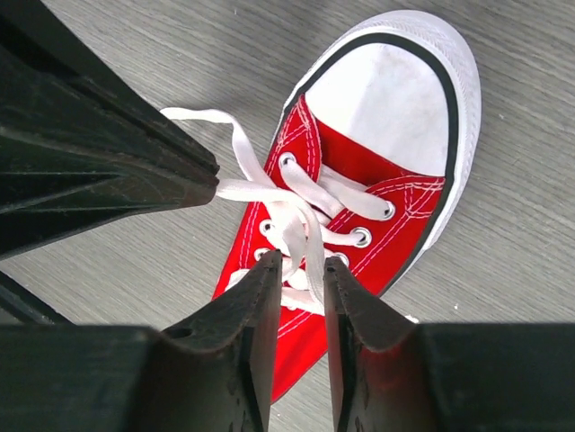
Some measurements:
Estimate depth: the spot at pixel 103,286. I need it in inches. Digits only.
12.6
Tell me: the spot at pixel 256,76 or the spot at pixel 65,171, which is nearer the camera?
spot at pixel 65,171
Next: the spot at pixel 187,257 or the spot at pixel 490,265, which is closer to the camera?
spot at pixel 490,265
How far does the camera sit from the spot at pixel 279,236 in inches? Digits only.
6.9
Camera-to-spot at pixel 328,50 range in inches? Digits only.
6.1
